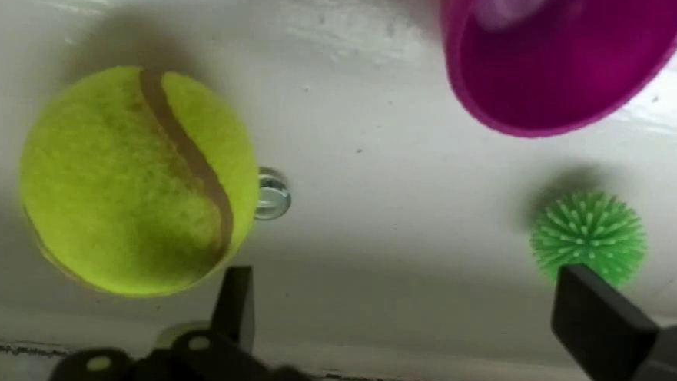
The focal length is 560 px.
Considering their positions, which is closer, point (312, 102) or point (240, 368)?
point (240, 368)

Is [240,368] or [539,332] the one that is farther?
[539,332]

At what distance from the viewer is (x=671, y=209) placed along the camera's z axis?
238 mm

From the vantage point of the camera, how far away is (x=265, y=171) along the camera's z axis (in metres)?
0.201

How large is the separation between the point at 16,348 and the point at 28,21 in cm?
16.5

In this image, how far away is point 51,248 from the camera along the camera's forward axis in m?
0.135

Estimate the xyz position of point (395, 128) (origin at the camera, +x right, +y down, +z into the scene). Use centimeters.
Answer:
(1.9, -2.1, 19.5)

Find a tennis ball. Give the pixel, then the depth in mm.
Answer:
[137,183], 129 mm

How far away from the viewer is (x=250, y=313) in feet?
0.469

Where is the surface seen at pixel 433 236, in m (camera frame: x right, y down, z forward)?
(0.039, 0.019, 0.233)

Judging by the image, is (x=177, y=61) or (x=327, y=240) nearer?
(x=177, y=61)

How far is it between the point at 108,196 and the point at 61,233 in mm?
16

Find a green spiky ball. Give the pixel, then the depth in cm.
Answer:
[589,237], 20.8 cm

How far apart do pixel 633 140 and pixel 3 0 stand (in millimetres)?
209

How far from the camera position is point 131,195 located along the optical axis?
0.129 metres

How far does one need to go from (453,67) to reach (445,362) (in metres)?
0.198

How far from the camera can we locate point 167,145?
133 mm

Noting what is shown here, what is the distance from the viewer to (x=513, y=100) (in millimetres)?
161

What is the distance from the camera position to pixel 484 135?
0.661 feet
